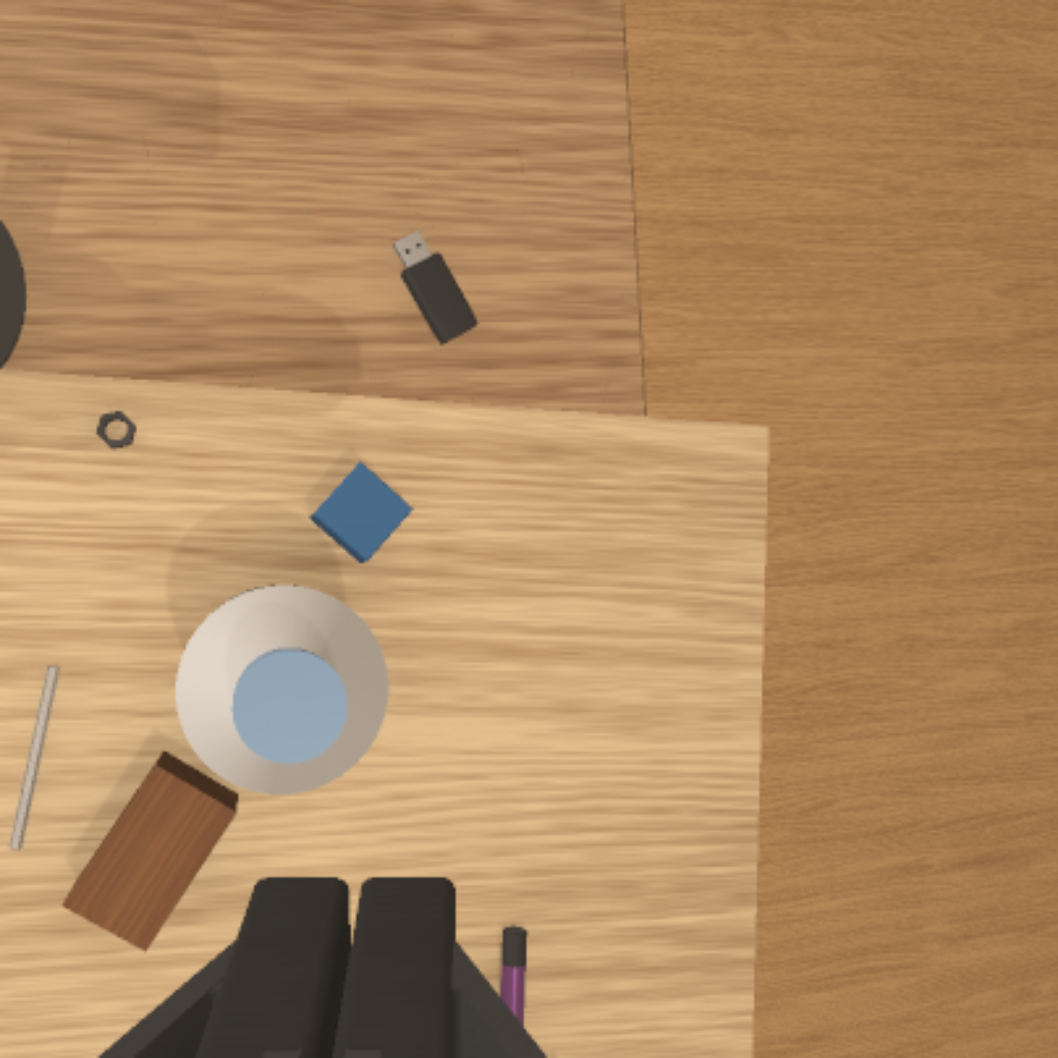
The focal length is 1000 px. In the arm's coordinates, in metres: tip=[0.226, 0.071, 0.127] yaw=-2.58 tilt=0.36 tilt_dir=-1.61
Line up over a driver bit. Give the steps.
Driver bit: pixel (35, 758)
Going straight down, the gripper lands at: (288, 716)
Offset right in the image ≈ -0.089 m
Offset up in the image ≈ -0.031 m
Image right, in the arm's axes = (cos(yaw), sin(yaw)) = (cos(-2.58), sin(-2.58)) = (-0.846, -0.533)
Image up, in the arm's axes = (-sin(yaw), cos(yaw)) = (0.533, -0.846)
Move = offset right × image right + offset up × image up = -0.089 × (-0.846, -0.533) + (-0.031) × (0.533, -0.846) = (0.059, 0.074) m
Goal = tip + move = (0.226, 0.071) + (0.059, 0.074) = (0.285, 0.145) m
Length of the move = √(0.059² + 0.074²) = 0.095 m
Lined up already (within 0.02 m)? 0.095 ≥ 0.02, so no
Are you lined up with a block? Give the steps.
Block: pixel (362, 514)
Going straight down, the gripper lands at: (288, 716)
Offset right in the image ≈ 0.032 m
Offset up in the image ≈ 0.062 m
Image right, in the arm's axes = (cos(yaw), sin(yaw)) = (cos(-2.58), sin(-2.58)) = (-0.846, -0.533)
Image up, in the arm's axes = (-sin(yaw), cos(yaw)) = (0.533, -0.846)
Move = offset right × image right + offset up × image up = 0.032 × (-0.846, -0.533) + 0.062 × (0.533, -0.846) = (0.006, -0.070) m
Goal = tip + move = (0.226, 0.071) + (0.006, -0.070) = (0.232, 0.001) m
Length of the move = √(0.006² + (-0.070)²) = 0.070 m
Lined up (within 0.02 m)? 0.070 ≥ 0.02, so no
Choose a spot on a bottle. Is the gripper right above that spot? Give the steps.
Bottle: pixel (281, 690)
Going straight down, the gripper lands at: (288, 716)
Offset right in the image ≈ -0.002 m
Offset up in the image ≈ 0.007 m
Image right, in the arm's axes = (cos(yaw), sin(yaw)) = (cos(-2.58), sin(-2.58)) = (-0.846, -0.533)
Image up, in the arm's axes = (-sin(yaw), cos(yaw)) = (0.533, -0.846)
Move = offset right × image right + offset up × image up = -0.002 × (-0.846, -0.533) + 0.007 × (0.533, -0.846) = (0.005, -0.005) m
Goal = tip + move = (0.226, 0.071) + (0.005, -0.005) = (0.231, 0.066) m
Length of the move = √(0.005² + (-0.005)²) = 0.007 m
Lined up (within 0.02 m)? 0.007 < 0.02, so yes
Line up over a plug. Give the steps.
Plug: pixel (433, 289)
Going straight down, the gripper lands at: (288, 716)
Offset right in the image ≈ 0.064 m
Offset up in the image ≈ 0.158 m
Image right, in the arm's axes = (cos(yaw), sin(yaw)) = (cos(-2.58), sin(-2.58)) = (-0.846, -0.533)
Image up, in the arm's axes = (-sin(yaw), cos(yaw)) = (0.533, -0.846)
Move = offset right × image right + offset up × image up = 0.064 × (-0.846, -0.533) + 0.158 × (0.533, -0.846) = (0.030, -0.168) m
Goal = tip + move = (0.226, 0.071) + (0.030, -0.168) = (0.256, -0.097) m
Length of the move = √(0.030² + (-0.168)²) = 0.171 m
Lined up already (within 0.02 m)? 0.171 ≥ 0.02, so no
